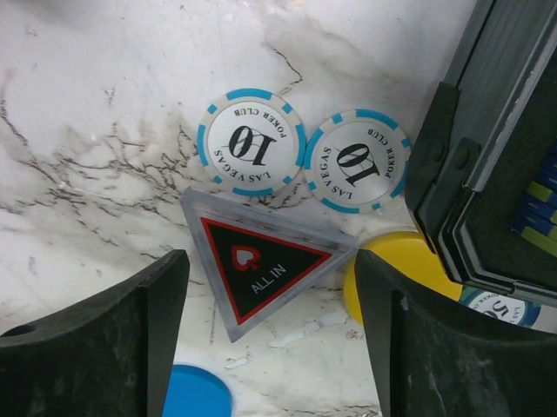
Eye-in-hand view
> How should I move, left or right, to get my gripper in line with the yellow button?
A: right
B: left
A
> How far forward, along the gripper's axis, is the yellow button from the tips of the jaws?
6 millimeters
